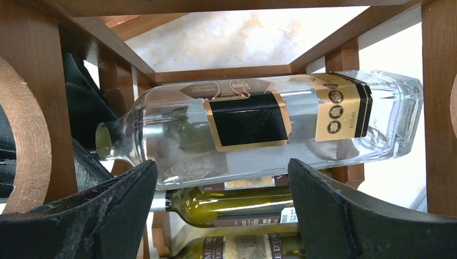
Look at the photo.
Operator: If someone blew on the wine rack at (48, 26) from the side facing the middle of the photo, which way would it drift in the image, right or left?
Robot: Left.
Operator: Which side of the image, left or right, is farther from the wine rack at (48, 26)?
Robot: Right.
